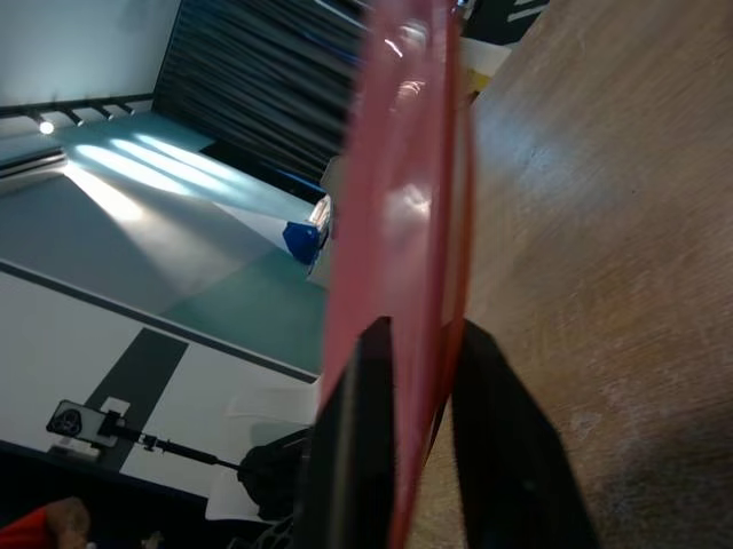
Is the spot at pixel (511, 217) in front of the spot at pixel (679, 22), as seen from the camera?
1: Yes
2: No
2
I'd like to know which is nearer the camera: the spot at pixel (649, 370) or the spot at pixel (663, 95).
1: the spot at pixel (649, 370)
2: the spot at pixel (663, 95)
1
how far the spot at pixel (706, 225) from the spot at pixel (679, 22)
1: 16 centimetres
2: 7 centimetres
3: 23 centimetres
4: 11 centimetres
1
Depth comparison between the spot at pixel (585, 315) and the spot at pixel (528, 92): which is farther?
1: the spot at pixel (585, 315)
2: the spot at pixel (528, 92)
2
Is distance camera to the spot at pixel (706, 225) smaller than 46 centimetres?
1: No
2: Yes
2
